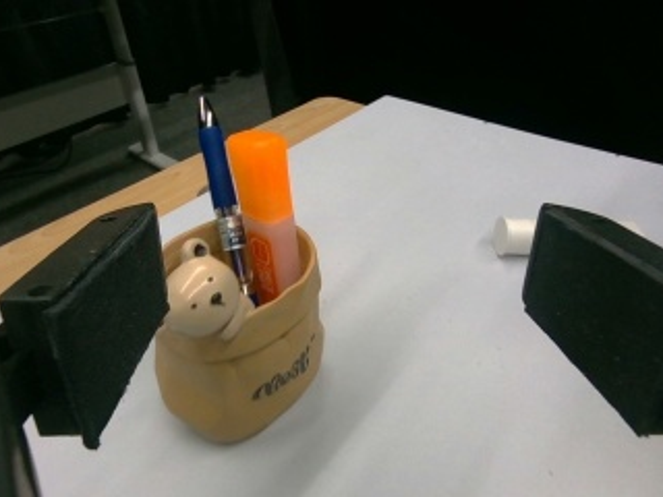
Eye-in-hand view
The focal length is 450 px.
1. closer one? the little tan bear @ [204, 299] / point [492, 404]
the little tan bear @ [204, 299]
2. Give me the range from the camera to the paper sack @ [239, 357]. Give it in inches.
6.9 inches
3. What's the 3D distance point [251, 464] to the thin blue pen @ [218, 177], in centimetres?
13.3 centimetres
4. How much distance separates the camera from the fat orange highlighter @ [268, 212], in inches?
7.6 inches
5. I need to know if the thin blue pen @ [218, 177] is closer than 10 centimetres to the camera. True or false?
false
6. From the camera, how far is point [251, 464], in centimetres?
20.3 centimetres
